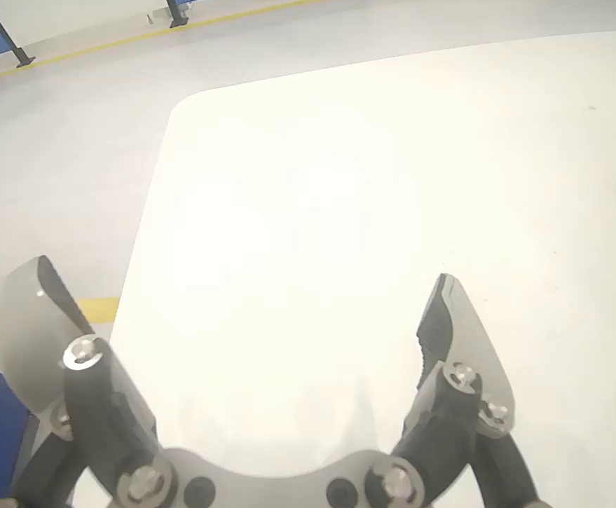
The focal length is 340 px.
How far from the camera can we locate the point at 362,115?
436mm

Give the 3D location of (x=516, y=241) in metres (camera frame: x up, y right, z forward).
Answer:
(0.011, 0.178, 0.301)

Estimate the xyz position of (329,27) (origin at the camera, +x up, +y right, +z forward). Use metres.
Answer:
(1.532, 0.143, 2.289)

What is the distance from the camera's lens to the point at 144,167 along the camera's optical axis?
1682 mm

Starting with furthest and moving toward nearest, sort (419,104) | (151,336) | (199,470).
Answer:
(419,104)
(151,336)
(199,470)

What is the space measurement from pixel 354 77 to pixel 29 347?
1.706 feet

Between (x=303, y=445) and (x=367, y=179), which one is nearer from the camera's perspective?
(x=303, y=445)

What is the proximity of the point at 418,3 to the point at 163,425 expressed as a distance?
2.902 m

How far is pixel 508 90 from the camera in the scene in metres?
0.436

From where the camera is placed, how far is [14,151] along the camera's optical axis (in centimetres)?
194.6

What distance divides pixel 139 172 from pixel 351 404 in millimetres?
1772

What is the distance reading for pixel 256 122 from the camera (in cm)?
45.5

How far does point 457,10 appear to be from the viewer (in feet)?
7.229

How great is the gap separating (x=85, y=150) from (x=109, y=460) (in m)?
2.289

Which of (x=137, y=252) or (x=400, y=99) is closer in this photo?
(x=137, y=252)

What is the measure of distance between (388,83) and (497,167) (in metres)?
0.203

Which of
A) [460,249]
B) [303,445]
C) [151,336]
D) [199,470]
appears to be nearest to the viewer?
[199,470]

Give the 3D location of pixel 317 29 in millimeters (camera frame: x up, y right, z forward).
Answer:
(1522, 63, 2290)

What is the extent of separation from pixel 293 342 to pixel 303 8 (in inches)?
117.16

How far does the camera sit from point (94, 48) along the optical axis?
273.8 cm

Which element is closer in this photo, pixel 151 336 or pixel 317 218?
pixel 151 336

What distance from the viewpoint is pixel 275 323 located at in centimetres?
26.6

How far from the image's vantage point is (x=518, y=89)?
1.428 feet
